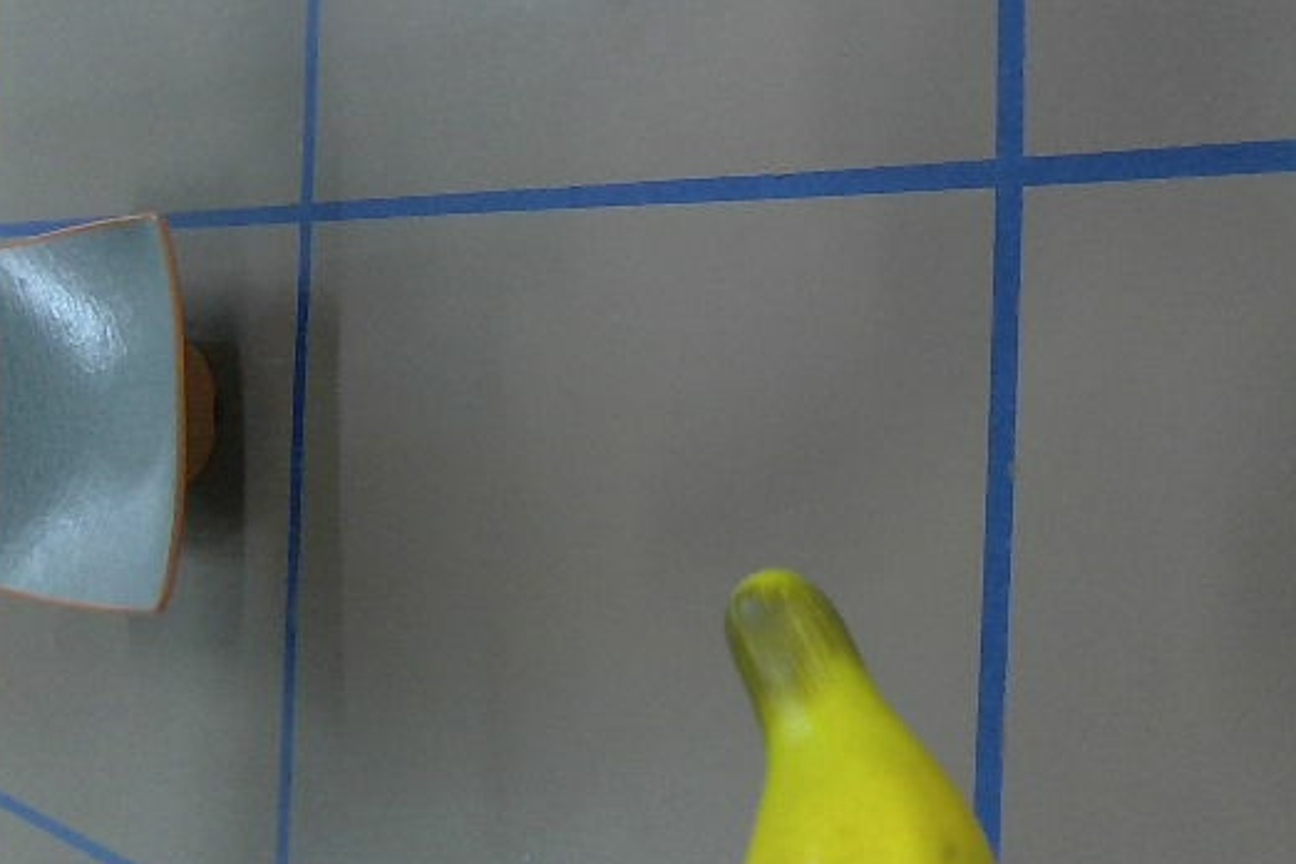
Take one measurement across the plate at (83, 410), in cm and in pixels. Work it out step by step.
Real size ~ 21.3 cm
Edge pixels: (95, 222), (104, 610)
Size in pixels = sqrt((104 - 95)**2 + (610 - 222)**2) = 388 px
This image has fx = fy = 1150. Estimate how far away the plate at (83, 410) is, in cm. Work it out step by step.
Distance from the camera = focal length * real size / size in pixels = 1150 * 21.3 / 388 = 63.1 cm
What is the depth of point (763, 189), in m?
0.46
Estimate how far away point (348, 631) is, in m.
0.59
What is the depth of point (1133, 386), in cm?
37.4
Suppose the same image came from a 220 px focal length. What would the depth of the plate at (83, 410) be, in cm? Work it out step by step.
Distance from the camera = focal length * real size / size in pixels = 220 * 21.3 / 388 = 12.1 cm
